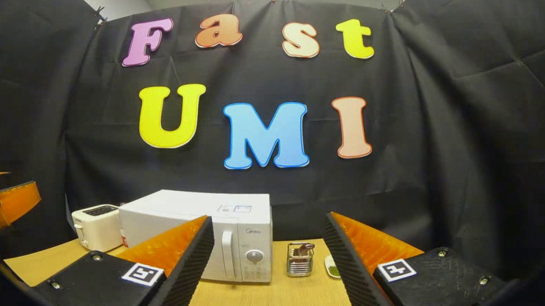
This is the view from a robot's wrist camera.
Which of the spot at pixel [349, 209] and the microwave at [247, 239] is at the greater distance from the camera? spot at pixel [349, 209]
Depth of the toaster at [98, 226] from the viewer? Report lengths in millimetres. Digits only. 514
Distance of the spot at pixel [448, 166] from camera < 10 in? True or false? False
